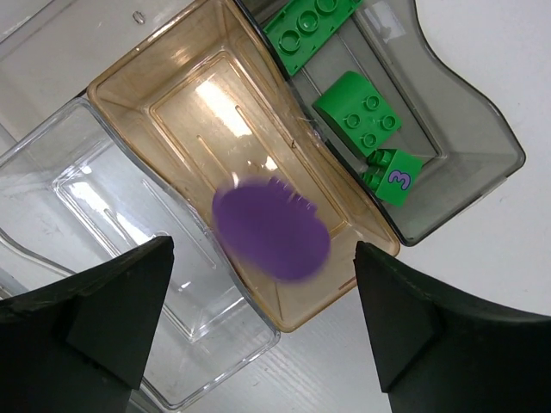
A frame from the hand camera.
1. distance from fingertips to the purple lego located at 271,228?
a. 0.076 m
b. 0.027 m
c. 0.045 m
c.
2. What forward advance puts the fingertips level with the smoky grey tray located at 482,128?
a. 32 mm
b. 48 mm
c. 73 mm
c.
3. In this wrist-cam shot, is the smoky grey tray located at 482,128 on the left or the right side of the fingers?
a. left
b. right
b.
